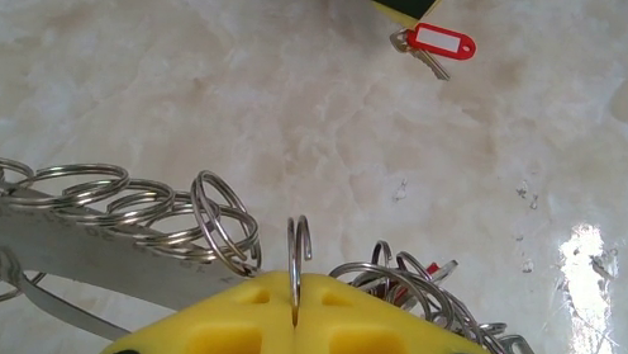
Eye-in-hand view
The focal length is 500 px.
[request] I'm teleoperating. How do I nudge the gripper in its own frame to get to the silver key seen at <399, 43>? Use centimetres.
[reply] Right: 7 cm, down: 4 cm and forward: 28 cm.
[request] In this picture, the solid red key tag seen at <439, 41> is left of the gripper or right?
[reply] Right.
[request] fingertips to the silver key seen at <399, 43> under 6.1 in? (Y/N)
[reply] N.
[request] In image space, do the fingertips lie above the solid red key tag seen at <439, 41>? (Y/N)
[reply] N.
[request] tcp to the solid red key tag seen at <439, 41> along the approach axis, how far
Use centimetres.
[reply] 27 cm.
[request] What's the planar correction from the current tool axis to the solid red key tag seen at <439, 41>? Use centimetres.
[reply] Right: 10 cm and down: 3 cm.
